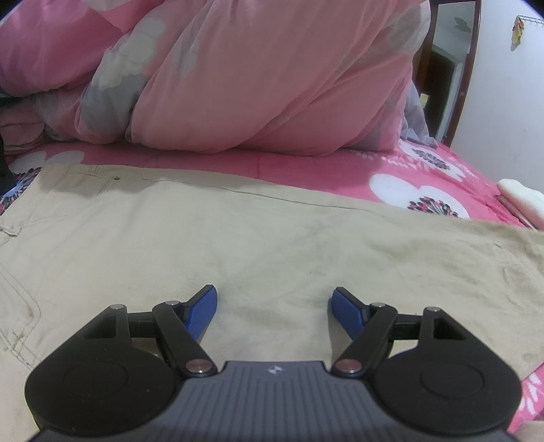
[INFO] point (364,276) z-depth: 18.5 centimetres
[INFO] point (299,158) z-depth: 36.3 centimetres
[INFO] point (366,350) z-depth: 6.7 centimetres
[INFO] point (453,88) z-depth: 223.0 centimetres
